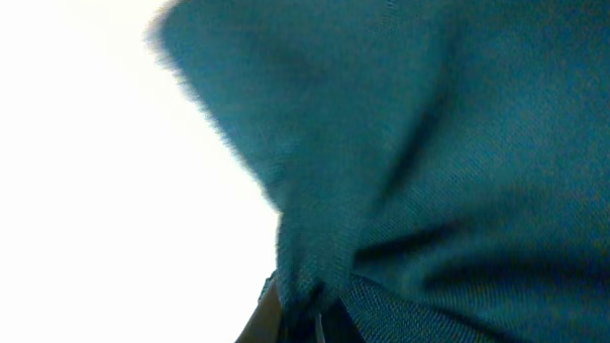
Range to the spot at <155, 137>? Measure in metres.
0.11

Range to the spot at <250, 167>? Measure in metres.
0.11

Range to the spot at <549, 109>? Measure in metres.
0.11

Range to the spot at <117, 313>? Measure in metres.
0.11

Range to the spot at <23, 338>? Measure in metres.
0.12

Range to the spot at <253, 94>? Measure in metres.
0.11

